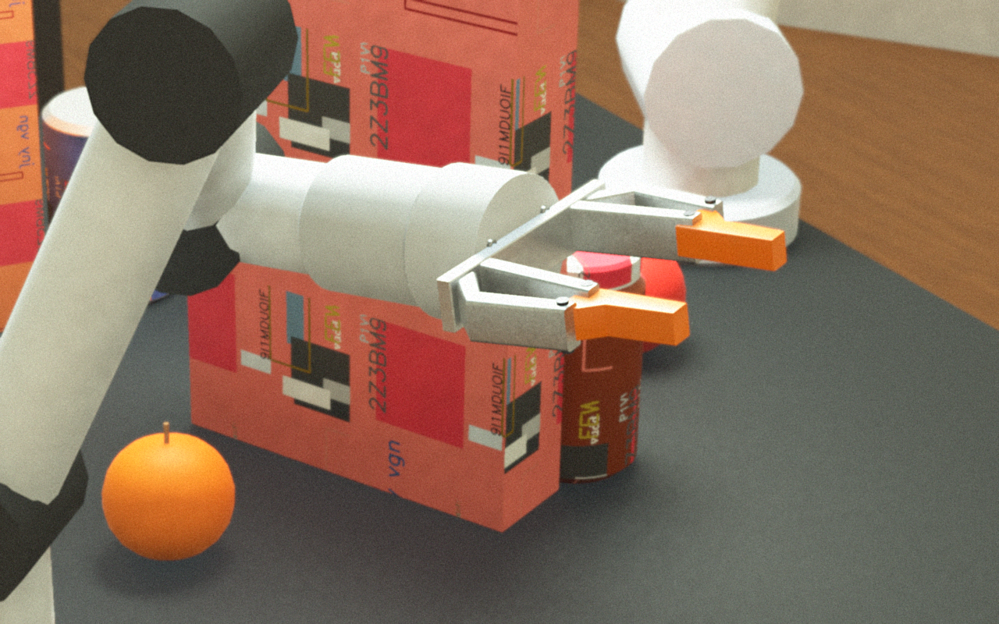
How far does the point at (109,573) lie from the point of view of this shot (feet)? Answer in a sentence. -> Looking through the camera, the point at (109,573) is about 3.7 feet away.
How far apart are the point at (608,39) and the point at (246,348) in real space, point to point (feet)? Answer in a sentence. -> The point at (608,39) and the point at (246,348) are 11.4 feet apart.
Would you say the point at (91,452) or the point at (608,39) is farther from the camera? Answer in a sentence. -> Of the pair the point at (91,452) and the point at (608,39), the one farther out is the point at (608,39).
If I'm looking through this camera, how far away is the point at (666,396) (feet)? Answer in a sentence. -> In this image, the depth of the point at (666,396) is roughly 4.3 feet.
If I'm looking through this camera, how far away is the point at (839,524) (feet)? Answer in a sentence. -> The depth of the point at (839,524) is 3.9 feet.
